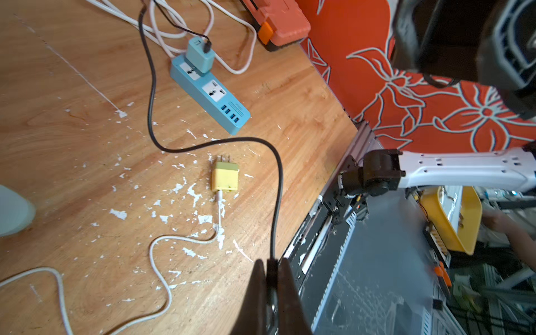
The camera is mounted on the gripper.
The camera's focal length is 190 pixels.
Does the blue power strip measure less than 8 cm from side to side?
Yes

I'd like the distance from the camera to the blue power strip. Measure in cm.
34.1

